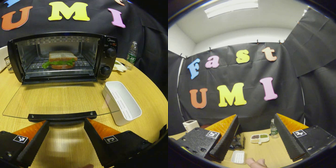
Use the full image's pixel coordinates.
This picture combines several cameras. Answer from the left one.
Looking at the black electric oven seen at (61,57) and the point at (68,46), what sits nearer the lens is the black electric oven seen at (61,57).
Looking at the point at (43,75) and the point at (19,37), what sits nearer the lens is the point at (43,75).
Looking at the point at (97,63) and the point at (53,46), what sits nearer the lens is the point at (97,63).
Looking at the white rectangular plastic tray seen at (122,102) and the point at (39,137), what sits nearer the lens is the point at (39,137).
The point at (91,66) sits 28.7 centimeters from the camera.
